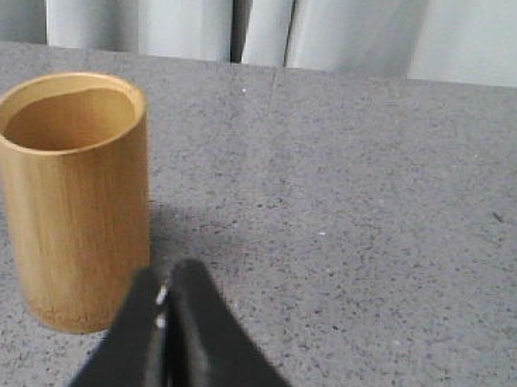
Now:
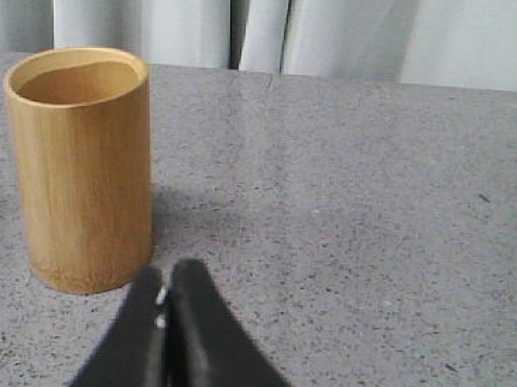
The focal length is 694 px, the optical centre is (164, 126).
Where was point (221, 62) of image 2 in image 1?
[222, 54]
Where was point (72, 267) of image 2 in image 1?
[66, 308]
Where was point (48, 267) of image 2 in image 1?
[41, 306]
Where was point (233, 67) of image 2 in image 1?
[235, 59]
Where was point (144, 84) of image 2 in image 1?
[141, 121]
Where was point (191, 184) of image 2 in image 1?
[191, 200]
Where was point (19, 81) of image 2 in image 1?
[6, 115]
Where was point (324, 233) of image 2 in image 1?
[330, 259]
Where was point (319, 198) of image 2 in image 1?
[326, 217]
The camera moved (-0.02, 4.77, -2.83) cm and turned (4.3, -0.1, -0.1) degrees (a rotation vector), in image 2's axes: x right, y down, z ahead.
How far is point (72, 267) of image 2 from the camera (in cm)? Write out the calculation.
Same point in image 1: (66, 308)
Lens distortion: small
With the camera's turn undone = (66, 308) rotated by (-4.3, 0.1, 0.1) degrees = (65, 365)
Parallax in y = 365 - 267 = 98 px
Pixels from centre = 365 - 126 = 239 px
Depth = (focal length × move down - pixels from centre × move ahead) / parallax = (694 × 4.77 - 239 × (-2.83)) / 98 = (3310.38 - (-676.37)) / 98 = 3986.75 / 98 = 40.7 cm
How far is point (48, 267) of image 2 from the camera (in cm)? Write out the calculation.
Same point in image 1: (41, 306)
Lens distortion: small
With the camera's turn undone = (41, 306) rotated by (-4.3, 0.1, 0.1) degrees = (39, 363)
Parallax in y = 363 - 267 = 96 px
Pixels from centre = 363 - 126 = 237 px
Depth = (focal length × move down - pixels from centre × move ahead) / parallax = (694 × 4.77 - 237 × (-2.83)) / 96 = (3310.38 - (-670.71)) / 96 = 3981.09 / 96 = 41.5 cm
